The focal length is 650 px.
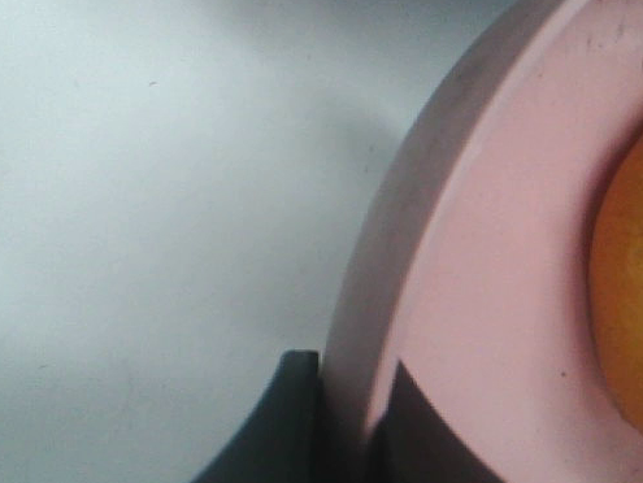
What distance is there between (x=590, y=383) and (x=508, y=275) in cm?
4.1

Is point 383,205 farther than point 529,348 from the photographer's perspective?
No

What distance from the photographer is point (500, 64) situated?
0.092 metres

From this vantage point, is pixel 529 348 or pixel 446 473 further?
pixel 529 348

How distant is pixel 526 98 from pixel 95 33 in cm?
14.9

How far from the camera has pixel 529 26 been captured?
9.4 centimetres

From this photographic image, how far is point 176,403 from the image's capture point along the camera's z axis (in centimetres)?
25.7

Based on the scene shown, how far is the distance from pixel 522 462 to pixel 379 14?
20.9 cm

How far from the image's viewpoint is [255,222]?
0.265m

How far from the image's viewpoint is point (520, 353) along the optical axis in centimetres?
13.9

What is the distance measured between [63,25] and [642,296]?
0.184 m

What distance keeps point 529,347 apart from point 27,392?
0.165m

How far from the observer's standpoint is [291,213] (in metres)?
0.276

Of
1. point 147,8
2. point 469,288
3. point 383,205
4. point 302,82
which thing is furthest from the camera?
point 302,82

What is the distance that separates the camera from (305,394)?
0.097 metres

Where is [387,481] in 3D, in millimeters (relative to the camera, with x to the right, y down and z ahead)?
(8, 29, 79)

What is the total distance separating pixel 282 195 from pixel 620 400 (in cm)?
15.8

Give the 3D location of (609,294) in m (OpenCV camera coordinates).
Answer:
(0.064, 0.012, 0.142)

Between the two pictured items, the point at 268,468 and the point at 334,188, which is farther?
the point at 334,188

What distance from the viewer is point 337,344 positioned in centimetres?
9.7

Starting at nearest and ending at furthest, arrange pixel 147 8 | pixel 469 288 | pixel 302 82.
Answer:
pixel 469 288 < pixel 147 8 < pixel 302 82

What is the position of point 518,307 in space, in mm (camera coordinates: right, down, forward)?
(42, 14, 137)

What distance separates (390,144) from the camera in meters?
0.305
